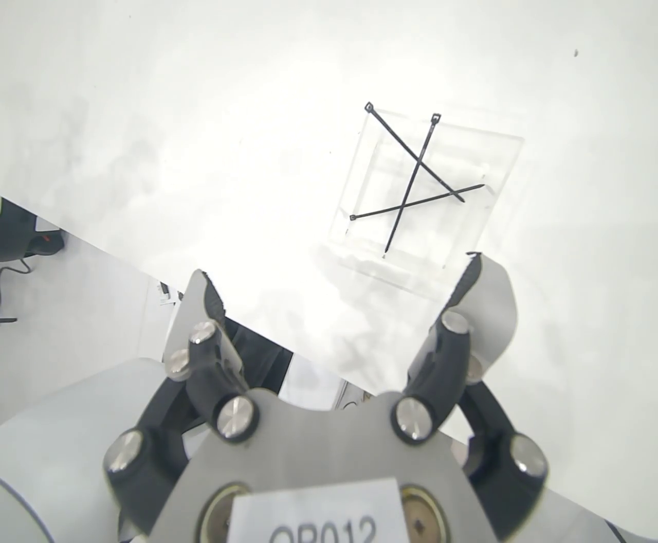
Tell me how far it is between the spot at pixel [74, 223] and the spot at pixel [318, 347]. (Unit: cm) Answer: I get 38.5 centimeters.
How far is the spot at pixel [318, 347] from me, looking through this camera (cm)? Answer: The depth is 22.4 centimeters.
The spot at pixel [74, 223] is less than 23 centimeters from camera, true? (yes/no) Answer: no
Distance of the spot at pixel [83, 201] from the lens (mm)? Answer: I'd estimate 306 millimeters.
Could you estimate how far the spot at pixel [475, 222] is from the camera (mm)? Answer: Maybe 170 millimeters.
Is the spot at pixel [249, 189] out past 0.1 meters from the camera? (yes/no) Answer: yes
